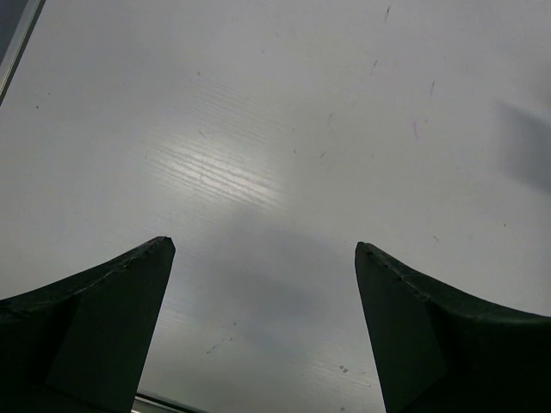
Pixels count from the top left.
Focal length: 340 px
How far does the spot at (380,152) sit from the spot at (470,291)? Give it in m. Leave out the unit.
0.171
What is the Euclidean distance between the spot at (69,111) and the spot at (243,158)? Give it in m. Leave out the unit.
0.164
please estimate depth for the spot at (470,291)
Give it in m. Leave out the unit.
0.345
depth of the spot at (380,152)
Give it in m. Leave out the unit.
0.334
Quick one: depth of the spot at (277,161)? Give it in m. Leave out the unit.
0.324
